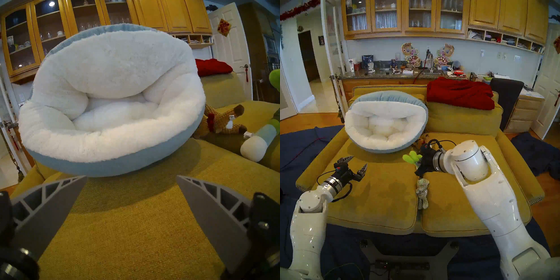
Q1. Please compute the straight-line distance between pixel 245,51 and the long white-blue-green plush tube at 263,136.
A1. 257.0 cm.

Q2. Compute the depth of pixel 233,66 in camera coordinates.
A2. 218.9 cm.

Q3. what's the real distance pixel 233,66 to pixel 85,180
A3. 300.1 cm.

